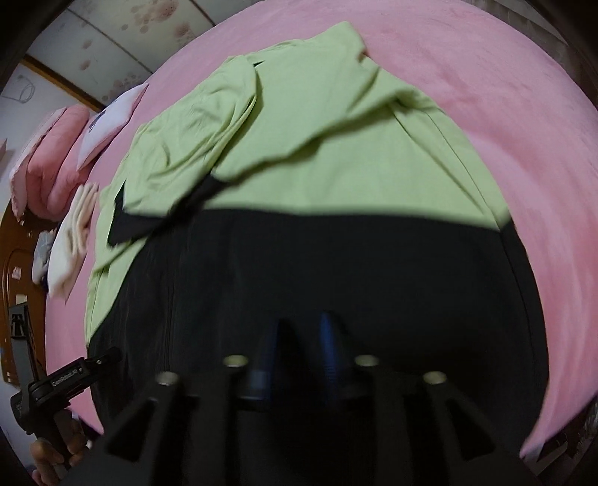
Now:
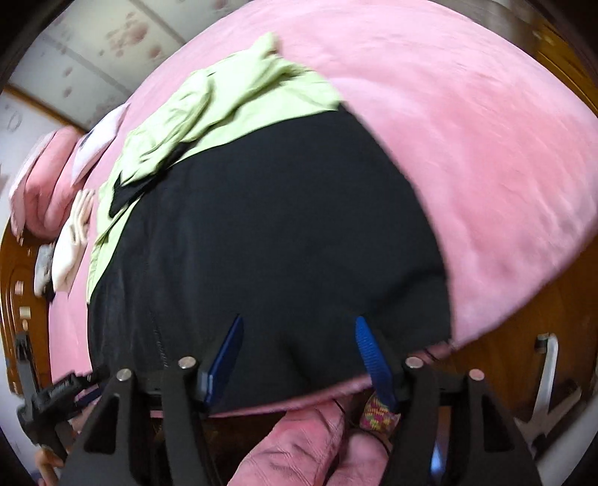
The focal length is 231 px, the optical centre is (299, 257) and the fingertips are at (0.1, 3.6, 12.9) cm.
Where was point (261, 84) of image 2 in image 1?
[363, 109]
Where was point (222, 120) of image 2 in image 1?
[288, 157]
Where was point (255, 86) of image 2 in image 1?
[353, 111]
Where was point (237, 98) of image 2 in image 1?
[322, 126]
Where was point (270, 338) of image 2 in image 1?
out of view
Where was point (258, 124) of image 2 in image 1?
[367, 199]
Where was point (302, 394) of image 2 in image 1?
out of view
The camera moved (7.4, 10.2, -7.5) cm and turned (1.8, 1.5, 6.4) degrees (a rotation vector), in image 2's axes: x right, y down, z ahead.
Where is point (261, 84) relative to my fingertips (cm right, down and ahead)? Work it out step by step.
Match in image 1: (363, 109)
Lens distortion: too large to triangulate
Estimated depth ≈ 21.1 cm
Right of the camera ≈ -4.5 cm
Down from the camera ≈ -20.3 cm
From the fingertips = (right, down, depth) - fingertips = (-4.5, -20.3, 21.1) - (0.1, 3.6, 12.9) = (-4.6, -23.9, 8.2) cm
Is that point where the fingertips would close? no
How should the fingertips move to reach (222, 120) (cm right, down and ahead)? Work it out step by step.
Match in image 1: (288, 157)
Lens distortion: too large to triangulate
Estimated depth ≈ 23.9 cm
Right of the camera ≈ -9.6 cm
Down from the camera ≈ -17.1 cm
From the fingertips = (right, down, depth) - fingertips = (-9.6, -17.1, 23.9) - (0.1, 3.6, 12.9) = (-9.7, -20.7, 11.0) cm
Is that point where the fingertips would close? no
